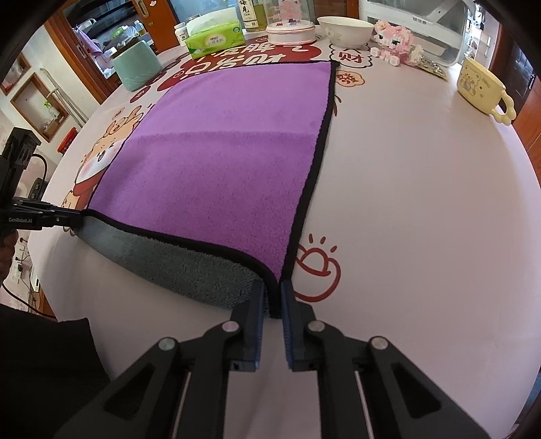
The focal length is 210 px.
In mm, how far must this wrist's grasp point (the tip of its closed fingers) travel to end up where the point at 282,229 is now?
44

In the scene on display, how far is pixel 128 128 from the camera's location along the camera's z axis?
0.267 meters

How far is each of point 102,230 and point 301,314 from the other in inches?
9.23

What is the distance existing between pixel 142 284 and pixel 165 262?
0.119ft

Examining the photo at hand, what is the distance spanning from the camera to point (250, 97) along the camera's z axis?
0.217 meters

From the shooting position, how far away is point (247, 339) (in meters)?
0.074

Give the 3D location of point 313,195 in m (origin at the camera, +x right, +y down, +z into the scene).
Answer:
(0.033, -0.029, 0.158)

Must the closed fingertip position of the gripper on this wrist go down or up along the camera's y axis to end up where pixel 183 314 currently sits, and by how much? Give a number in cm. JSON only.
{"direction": "down", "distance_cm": 2.8}

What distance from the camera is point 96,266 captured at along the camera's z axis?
0.174m

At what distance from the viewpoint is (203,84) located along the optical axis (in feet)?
0.846

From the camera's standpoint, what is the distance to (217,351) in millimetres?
63

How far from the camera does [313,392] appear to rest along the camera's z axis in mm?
107

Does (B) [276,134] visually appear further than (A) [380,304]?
Yes

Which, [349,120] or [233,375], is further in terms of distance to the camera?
[349,120]

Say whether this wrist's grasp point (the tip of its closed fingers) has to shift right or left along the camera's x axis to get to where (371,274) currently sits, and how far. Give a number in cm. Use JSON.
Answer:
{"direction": "right", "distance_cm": 6.8}

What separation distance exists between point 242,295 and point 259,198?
0.076m

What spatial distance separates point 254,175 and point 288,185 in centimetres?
3.2

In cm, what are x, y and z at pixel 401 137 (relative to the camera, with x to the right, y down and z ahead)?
(13.5, -9.8, 16.6)

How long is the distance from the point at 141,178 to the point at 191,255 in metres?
0.130

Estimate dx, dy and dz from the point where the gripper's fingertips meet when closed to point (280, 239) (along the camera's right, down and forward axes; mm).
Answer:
(6, -31, 18)

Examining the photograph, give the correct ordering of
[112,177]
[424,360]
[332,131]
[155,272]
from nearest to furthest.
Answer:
[424,360]
[155,272]
[332,131]
[112,177]

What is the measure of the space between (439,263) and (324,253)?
0.319ft

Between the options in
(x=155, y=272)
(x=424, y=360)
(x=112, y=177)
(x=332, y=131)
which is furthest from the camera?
(x=112, y=177)

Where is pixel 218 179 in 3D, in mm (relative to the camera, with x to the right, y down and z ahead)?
(-47, -47, 176)

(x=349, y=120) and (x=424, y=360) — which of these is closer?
(x=424, y=360)

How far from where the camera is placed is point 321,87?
8.12 inches

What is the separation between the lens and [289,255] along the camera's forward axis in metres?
0.142
